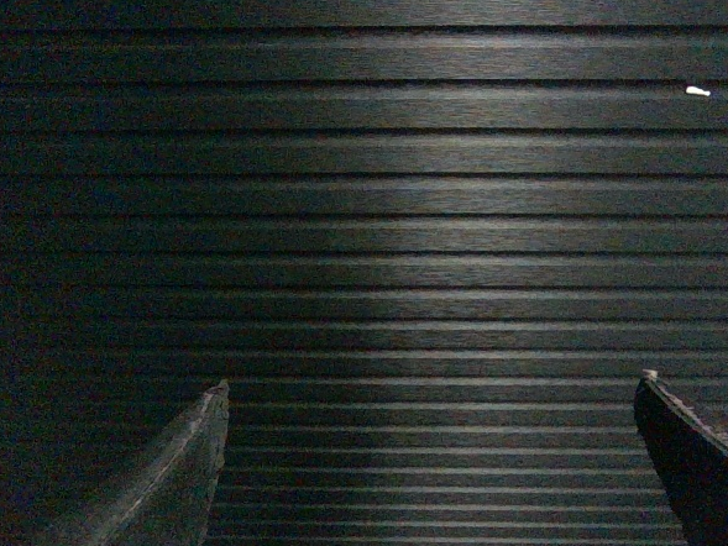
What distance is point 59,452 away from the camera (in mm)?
370

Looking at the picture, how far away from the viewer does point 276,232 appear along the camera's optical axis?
0.28 meters

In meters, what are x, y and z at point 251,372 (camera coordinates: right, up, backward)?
(-0.073, -0.065, -0.327)

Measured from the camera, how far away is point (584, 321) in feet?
0.98

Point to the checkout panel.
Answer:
(396, 227)

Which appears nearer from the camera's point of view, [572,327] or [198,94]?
[198,94]

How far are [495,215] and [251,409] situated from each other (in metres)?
0.21

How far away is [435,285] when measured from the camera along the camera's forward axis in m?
0.29

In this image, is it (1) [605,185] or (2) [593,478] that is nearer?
(1) [605,185]

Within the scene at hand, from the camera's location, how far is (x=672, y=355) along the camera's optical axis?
11.97 inches

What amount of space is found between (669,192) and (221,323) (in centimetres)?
26.3

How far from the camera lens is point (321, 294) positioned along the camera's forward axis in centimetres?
29.6

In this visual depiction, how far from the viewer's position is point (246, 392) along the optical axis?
1.095 ft

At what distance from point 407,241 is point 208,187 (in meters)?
0.11

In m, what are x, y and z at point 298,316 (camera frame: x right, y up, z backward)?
(-0.040, -0.027, -0.304)

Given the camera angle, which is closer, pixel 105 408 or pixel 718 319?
pixel 718 319

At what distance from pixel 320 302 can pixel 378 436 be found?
0.12m

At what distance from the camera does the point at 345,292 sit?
0.967 feet
